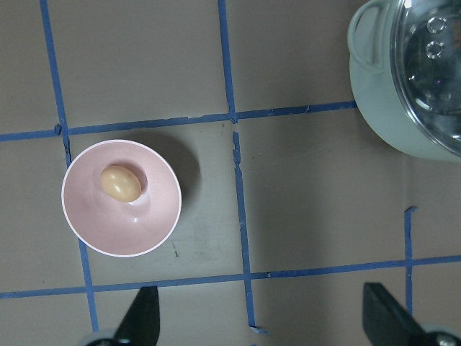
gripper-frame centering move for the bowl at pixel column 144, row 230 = Left by 5 in; down by 2 in.
